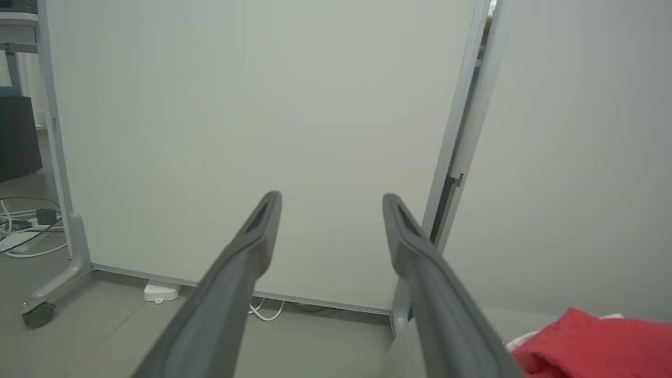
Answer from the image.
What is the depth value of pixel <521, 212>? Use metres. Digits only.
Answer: 0.633
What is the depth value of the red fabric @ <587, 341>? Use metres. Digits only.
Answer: 0.205
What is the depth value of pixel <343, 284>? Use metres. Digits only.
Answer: 0.734
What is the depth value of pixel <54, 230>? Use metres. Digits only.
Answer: 1.007
